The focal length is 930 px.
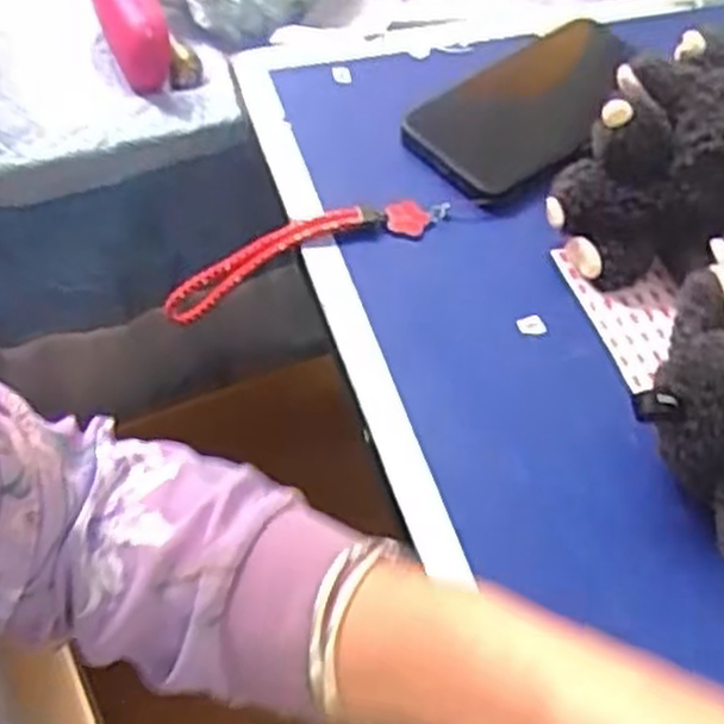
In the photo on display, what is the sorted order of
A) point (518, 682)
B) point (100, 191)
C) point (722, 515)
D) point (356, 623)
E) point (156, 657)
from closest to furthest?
point (518, 682) < point (356, 623) < point (156, 657) < point (722, 515) < point (100, 191)

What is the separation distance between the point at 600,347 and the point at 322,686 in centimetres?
24.6

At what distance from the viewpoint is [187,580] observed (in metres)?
0.341

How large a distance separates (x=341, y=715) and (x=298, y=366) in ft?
1.527

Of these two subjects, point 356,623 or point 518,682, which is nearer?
point 518,682

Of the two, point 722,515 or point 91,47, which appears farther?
point 91,47

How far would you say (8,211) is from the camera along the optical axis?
1.918 feet

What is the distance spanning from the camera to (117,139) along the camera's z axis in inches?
22.61

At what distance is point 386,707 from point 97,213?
40.5 cm

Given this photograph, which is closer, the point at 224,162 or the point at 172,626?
the point at 172,626

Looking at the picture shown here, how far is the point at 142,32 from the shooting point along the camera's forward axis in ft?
1.910

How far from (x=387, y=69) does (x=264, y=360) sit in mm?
261

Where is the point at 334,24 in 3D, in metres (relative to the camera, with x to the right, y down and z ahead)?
(-0.020, -0.219, 0.643)

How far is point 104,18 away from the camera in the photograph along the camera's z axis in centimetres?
60.8

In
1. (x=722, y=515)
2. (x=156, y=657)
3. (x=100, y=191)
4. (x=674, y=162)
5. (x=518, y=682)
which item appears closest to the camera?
(x=518, y=682)

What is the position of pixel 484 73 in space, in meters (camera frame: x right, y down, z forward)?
(0.075, -0.179, 0.620)

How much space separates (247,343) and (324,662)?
1.459ft

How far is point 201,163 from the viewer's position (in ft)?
1.966

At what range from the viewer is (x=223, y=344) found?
28.79 inches

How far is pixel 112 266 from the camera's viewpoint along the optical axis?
0.640m

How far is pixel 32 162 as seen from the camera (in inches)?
21.91

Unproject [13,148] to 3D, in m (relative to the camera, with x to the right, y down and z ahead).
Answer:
(-0.207, -0.126, 0.559)

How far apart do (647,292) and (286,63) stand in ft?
0.852
